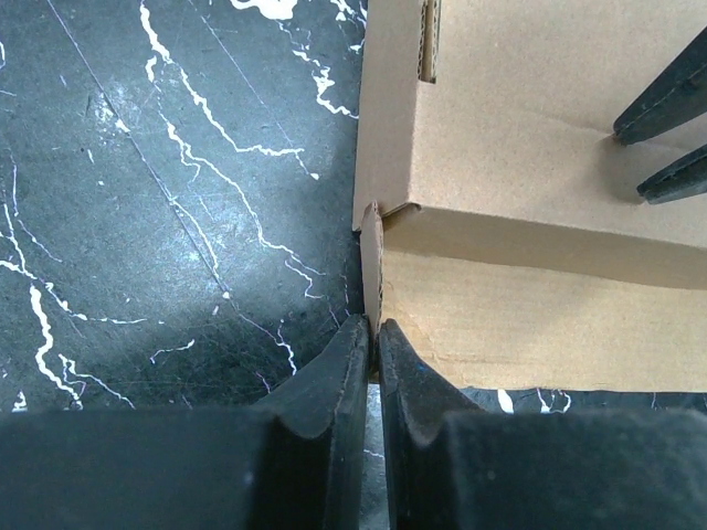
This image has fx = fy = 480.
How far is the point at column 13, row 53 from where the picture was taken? Approximately 14.0 centimetres.
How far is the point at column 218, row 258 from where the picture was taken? Approximately 14.9 centimetres.
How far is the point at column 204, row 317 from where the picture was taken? Approximately 14.7 centimetres.
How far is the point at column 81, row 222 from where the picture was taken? Approximately 14.1 centimetres.
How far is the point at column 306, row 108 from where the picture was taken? Approximately 16.0 centimetres.
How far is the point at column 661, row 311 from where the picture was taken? Approximately 19.0 centimetres.
